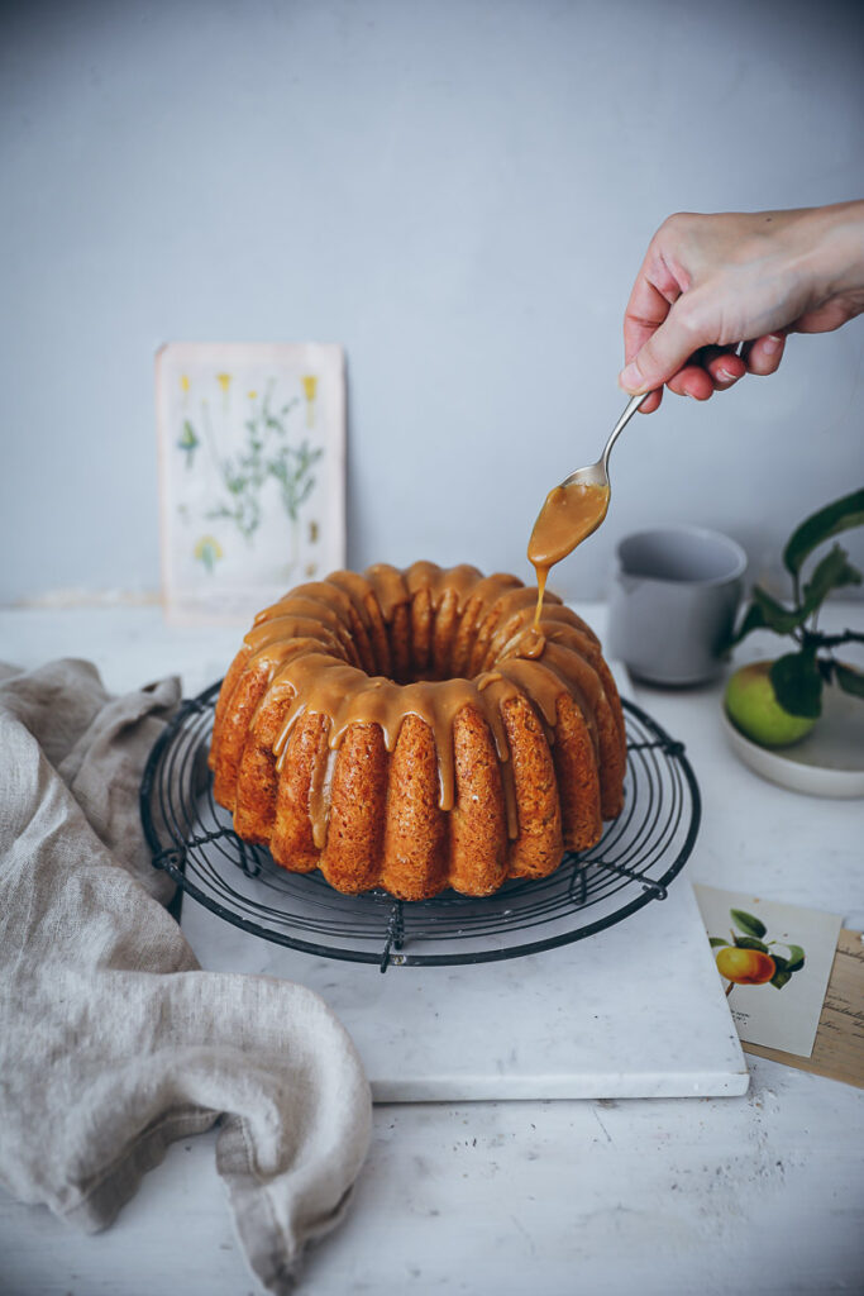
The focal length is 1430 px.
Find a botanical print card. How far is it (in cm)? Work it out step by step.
Pixel: (249, 475)
Edges: (230, 619), (262, 344)
Size in pixels = √((262 - 230)² + (619 - 344)²) = 277 px
Real size ≈ 19.3 cm
Depth = focal length × real size / size in pixels = 1430 × 19.3 / 277 = 99.6 cm
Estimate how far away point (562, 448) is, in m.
1.009
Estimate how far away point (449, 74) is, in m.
0.885
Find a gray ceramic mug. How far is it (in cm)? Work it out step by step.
Pixel: (673, 603)
Edges: (654, 684), (693, 527)
Size in pixels = √((693 - 654)² + (684 - 527)²) = 162 px
Real size ≈ 10.7 cm
Depth = focal length × real size / size in pixels = 1430 × 10.7 / 162 = 94.5 cm
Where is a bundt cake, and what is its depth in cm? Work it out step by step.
Pixel: (420, 734)
Edges: (214, 725), (623, 738)
Size in pixels = √((623 - 214)² + (738 - 725)²) = 409 px
Real size ≈ 20.8 cm
Depth = focal length × real size / size in pixels = 1430 × 20.8 / 409 = 72.7 cm
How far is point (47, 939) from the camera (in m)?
0.687
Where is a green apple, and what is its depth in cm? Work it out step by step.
Pixel: (762, 708)
Edges: (734, 676), (791, 743)
Size in pixels = √((791 - 734)² + (743 - 676)²) = 88 px
Real size ≈ 5.5 cm
Depth = focal length × real size / size in pixels = 1430 × 5.5 / 88 = 89.4 cm
